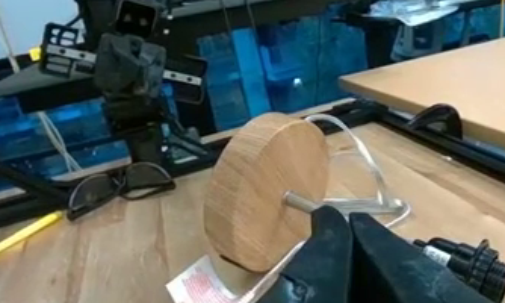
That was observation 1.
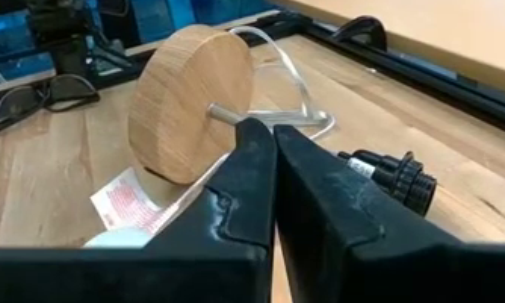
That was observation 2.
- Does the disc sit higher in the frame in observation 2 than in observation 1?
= yes
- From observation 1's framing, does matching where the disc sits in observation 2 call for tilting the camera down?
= yes
